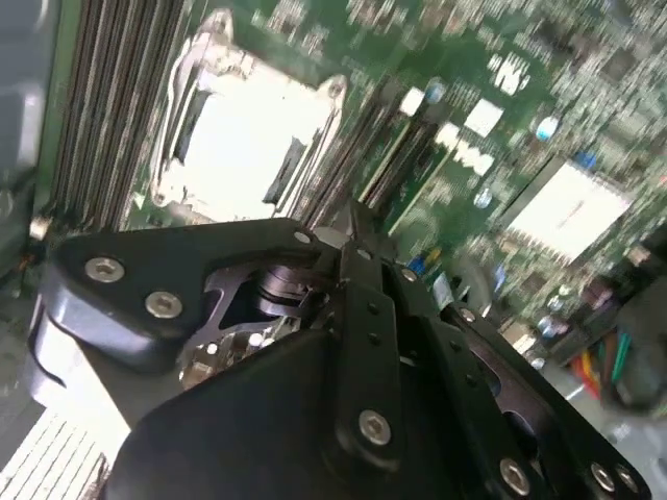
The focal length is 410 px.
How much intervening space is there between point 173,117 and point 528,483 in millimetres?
194

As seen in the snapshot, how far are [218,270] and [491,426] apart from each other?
6.4 cm

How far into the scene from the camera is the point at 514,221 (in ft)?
0.682

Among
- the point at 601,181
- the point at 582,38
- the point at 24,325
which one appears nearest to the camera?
the point at 582,38

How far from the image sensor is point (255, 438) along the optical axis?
0.063 metres

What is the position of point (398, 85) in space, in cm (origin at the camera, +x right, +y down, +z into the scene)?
(2.8, -6.7, 17.1)

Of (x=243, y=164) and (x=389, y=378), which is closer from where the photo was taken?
(x=389, y=378)

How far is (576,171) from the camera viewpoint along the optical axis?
0.637 feet

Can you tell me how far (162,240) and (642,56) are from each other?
20.6 centimetres

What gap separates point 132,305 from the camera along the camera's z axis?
0.071 m

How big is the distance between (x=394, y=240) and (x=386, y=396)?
0.162m

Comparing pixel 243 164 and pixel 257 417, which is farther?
pixel 243 164

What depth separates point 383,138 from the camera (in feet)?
0.647

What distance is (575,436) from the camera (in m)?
0.089

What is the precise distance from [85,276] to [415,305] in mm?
80

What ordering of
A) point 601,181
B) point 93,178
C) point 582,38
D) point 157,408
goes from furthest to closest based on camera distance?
point 93,178 → point 601,181 → point 582,38 → point 157,408

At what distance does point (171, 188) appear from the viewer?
21.4 cm

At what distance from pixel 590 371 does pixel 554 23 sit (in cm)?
18.2

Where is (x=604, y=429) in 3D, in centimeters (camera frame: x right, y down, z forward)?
(15.0, 10.1, 22.5)

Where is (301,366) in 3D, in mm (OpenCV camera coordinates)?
(-6, 23, 80)

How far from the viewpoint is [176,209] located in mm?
224

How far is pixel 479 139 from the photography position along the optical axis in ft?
0.646

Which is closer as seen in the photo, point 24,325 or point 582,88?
point 582,88
